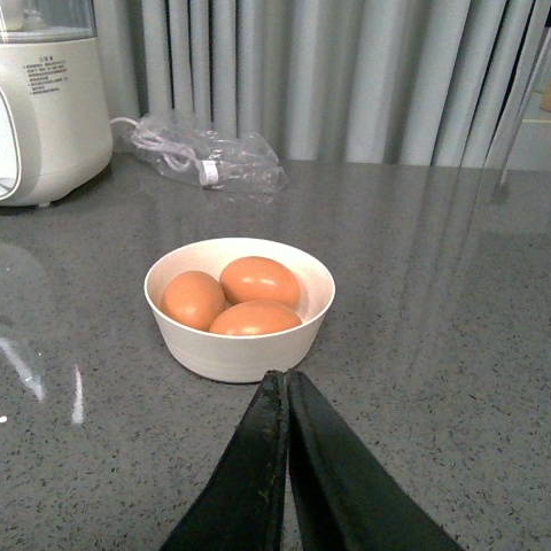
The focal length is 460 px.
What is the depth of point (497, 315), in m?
0.342
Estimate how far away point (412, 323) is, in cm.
33.1
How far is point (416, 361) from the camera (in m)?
0.295
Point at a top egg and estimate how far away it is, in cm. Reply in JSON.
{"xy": [250, 278], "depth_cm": 30.9}
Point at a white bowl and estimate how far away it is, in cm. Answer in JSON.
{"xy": [227, 358], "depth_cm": 25.1}
